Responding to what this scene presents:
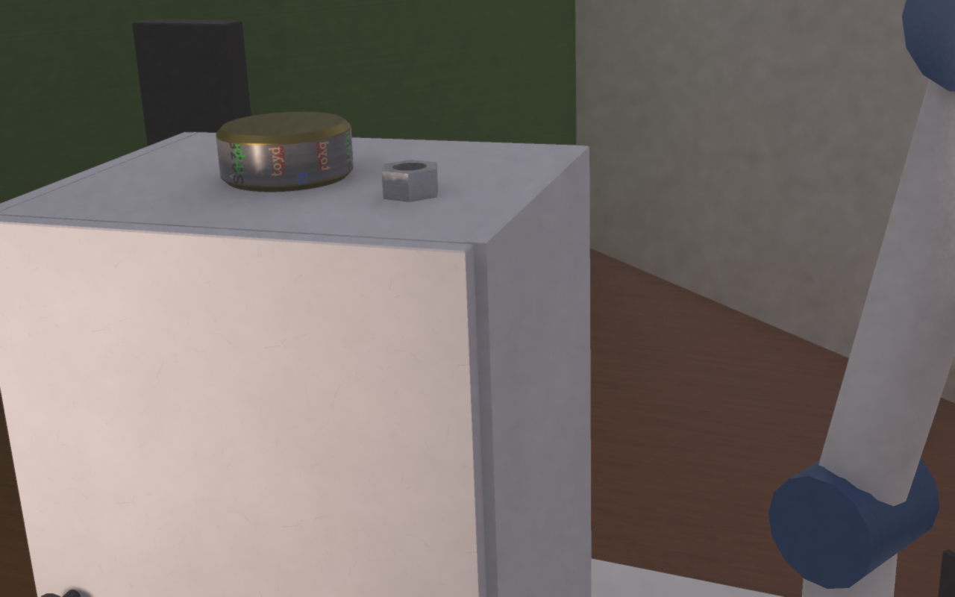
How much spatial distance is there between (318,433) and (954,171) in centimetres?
46.0

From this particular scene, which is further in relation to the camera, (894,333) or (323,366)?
(894,333)

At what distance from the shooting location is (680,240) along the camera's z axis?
455.8 centimetres

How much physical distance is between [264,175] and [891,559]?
1.933ft

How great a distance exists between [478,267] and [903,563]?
2405 millimetres

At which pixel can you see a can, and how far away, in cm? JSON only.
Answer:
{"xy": [285, 151], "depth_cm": 73.7}

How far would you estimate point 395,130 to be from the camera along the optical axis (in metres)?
4.635

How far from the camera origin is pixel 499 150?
0.839m

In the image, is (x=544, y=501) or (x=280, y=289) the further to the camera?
(x=544, y=501)

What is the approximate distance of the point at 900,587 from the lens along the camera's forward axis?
8.740 feet

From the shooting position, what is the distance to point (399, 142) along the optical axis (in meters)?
0.874

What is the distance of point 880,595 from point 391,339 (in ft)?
1.780

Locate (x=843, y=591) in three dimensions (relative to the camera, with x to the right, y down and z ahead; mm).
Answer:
(294, 235, 979)

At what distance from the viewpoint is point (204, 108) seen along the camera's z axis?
130.03 inches

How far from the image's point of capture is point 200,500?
0.726 m

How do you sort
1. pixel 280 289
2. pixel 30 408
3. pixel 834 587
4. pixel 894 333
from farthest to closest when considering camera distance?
pixel 834 587 → pixel 894 333 → pixel 30 408 → pixel 280 289

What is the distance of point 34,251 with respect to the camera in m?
0.703

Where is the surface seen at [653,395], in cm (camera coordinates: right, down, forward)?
(52.9, 29.1, 367.5)
